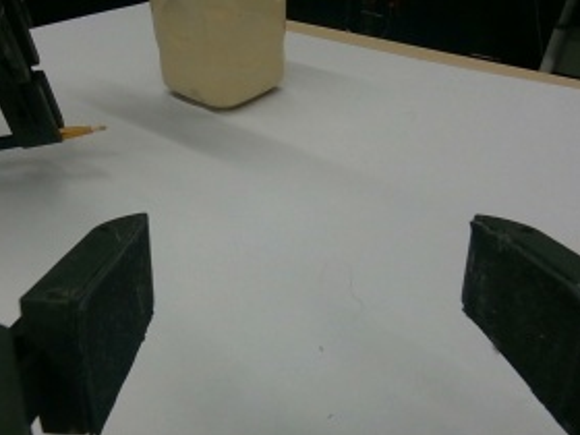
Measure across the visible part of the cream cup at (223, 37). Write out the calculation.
Actual size ≈ 9.5 cm
Endpoints: (156, 37), (284, 37)
Apparent size = 284 − 156 = 128 px
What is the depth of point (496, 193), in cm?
25.3
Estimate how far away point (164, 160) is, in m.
0.286
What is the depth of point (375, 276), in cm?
20.2
